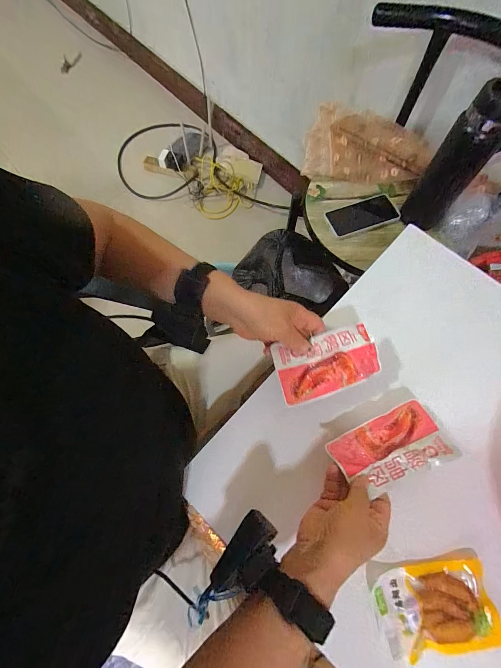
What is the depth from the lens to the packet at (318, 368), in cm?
37.8
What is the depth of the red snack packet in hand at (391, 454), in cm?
35.7
